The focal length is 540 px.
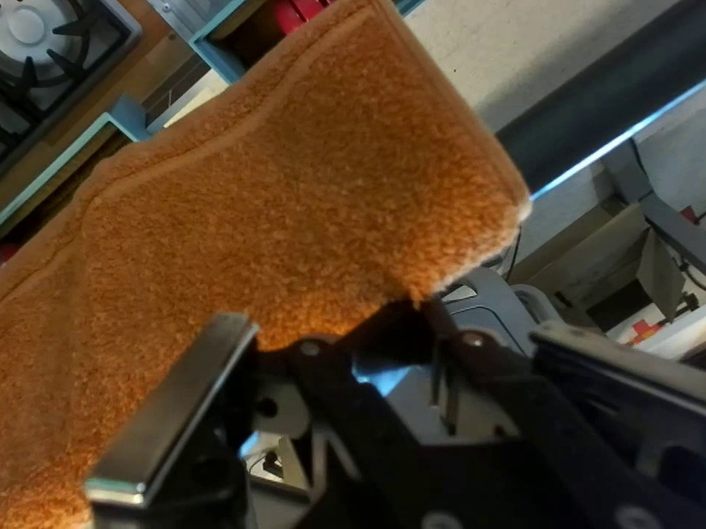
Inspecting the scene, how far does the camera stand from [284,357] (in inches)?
4.67

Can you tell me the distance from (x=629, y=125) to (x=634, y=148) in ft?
5.21

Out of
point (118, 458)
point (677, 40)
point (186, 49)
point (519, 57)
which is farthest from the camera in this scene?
point (519, 57)

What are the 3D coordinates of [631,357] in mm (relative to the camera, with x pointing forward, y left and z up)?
(115, -58, -19)

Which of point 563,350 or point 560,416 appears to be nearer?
point 560,416

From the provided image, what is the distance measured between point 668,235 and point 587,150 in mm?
1537

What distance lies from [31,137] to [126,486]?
0.60m

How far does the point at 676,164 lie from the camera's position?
1632 mm

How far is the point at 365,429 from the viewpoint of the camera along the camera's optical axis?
9.2 cm

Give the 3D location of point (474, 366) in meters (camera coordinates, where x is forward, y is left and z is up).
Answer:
(0.119, -0.026, -0.022)

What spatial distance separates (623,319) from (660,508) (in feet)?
6.19

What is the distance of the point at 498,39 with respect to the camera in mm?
1255

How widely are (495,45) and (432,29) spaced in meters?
0.16

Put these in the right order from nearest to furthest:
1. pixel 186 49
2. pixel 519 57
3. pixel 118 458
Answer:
1. pixel 118 458
2. pixel 186 49
3. pixel 519 57

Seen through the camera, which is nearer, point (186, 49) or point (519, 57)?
point (186, 49)

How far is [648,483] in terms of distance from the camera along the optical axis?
7.8cm

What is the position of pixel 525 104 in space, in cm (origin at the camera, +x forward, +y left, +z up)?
(136.5, -42.6, 39.7)

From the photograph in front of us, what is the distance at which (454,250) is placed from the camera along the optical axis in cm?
15.1

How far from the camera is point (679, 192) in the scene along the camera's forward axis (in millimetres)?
1708

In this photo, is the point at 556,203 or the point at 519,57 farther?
the point at 556,203

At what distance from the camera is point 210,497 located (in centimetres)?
8.4

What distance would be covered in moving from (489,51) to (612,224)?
605 mm

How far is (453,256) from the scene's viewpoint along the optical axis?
0.15m
